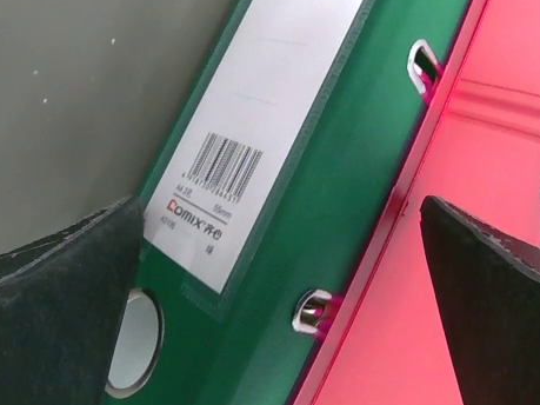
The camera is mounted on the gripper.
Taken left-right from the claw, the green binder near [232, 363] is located 1.3 centimetres left.
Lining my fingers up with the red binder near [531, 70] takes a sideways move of 11.9 centimetres right.
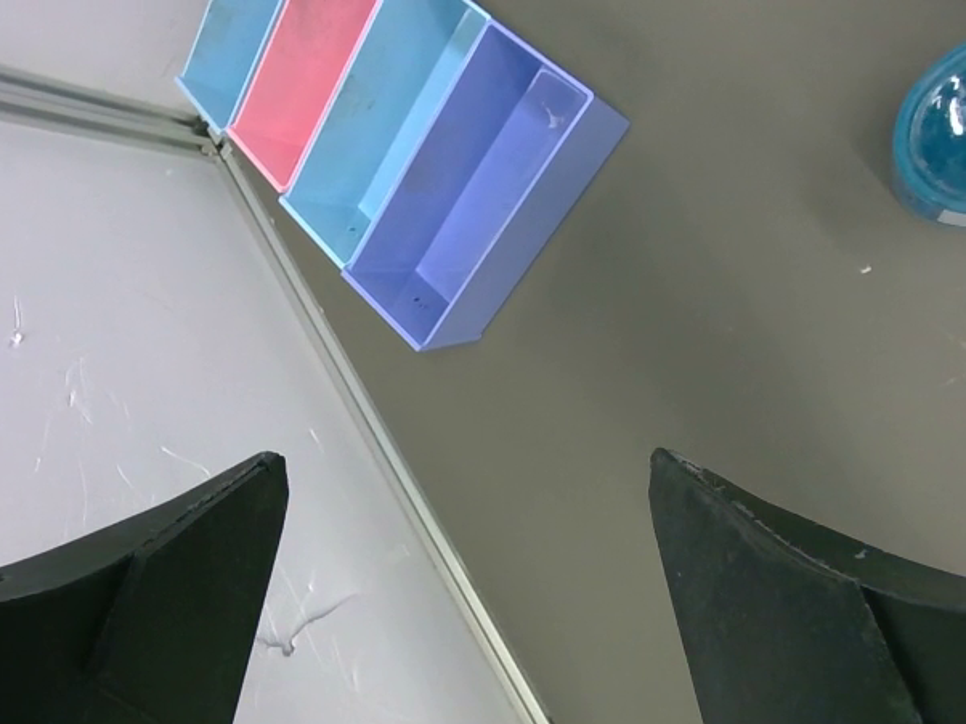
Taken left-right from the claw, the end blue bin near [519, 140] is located 3.3 centimetres right.
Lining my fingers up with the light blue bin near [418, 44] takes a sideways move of 3.2 centimetres left.
